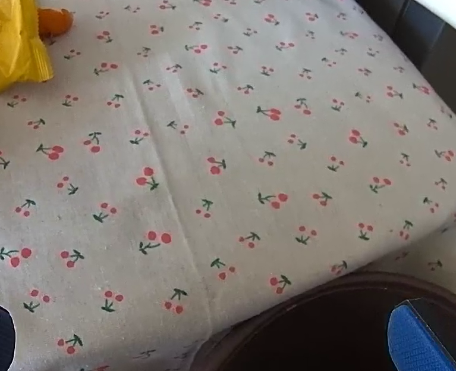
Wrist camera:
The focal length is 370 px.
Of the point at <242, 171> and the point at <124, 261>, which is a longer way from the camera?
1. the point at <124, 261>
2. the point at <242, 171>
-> 2.
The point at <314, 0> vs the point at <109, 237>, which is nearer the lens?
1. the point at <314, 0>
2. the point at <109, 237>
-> 2.
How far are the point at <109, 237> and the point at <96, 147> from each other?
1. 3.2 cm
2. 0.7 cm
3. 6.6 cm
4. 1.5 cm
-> 3.
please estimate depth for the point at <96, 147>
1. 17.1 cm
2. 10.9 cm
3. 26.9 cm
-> 3.
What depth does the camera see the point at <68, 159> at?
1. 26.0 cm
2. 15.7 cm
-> 1.
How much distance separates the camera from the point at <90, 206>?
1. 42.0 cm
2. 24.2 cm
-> 2.
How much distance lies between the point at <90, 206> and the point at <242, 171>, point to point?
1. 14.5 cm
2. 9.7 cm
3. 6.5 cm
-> 2.
